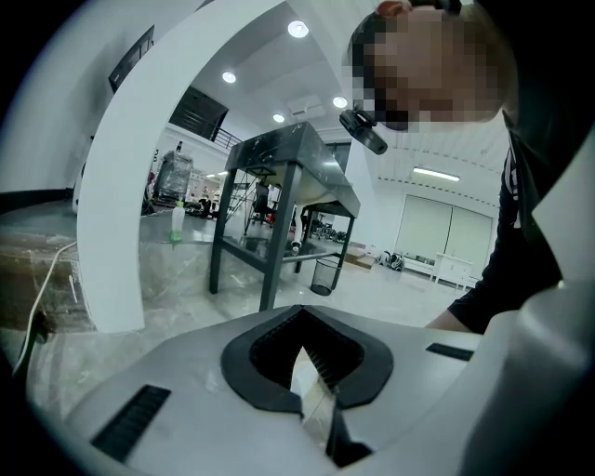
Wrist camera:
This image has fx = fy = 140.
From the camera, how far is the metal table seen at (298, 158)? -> 41.5 centimetres
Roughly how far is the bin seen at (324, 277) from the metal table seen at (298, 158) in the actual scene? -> 101.7 centimetres
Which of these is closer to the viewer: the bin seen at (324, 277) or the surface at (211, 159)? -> the bin seen at (324, 277)
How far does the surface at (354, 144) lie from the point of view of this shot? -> 501.9 centimetres
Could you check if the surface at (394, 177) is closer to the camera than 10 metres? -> yes
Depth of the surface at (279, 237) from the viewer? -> 46.1 centimetres
